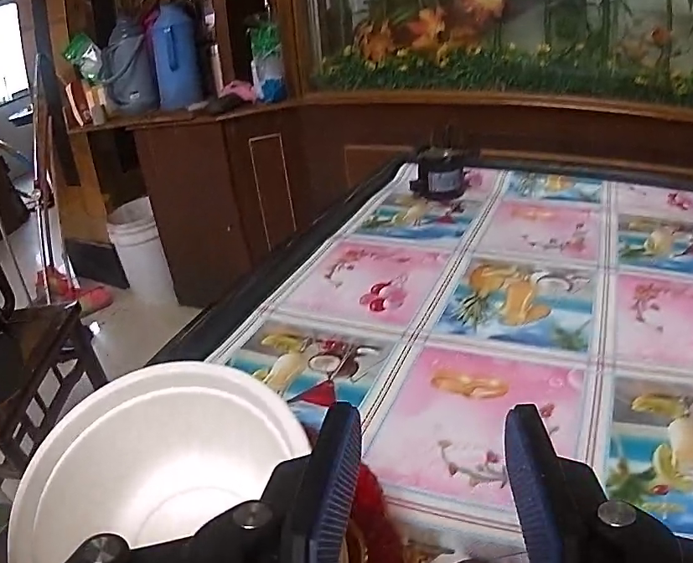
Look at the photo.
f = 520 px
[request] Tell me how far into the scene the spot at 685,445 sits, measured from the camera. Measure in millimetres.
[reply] about 262 mm
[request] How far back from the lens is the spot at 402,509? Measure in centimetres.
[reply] about 26.9 cm
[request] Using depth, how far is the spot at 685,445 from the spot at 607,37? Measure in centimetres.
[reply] about 124.3 cm
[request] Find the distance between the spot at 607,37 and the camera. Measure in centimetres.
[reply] about 112.8 cm
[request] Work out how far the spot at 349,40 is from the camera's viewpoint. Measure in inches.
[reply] about 56.8 in
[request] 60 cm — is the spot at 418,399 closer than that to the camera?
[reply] yes
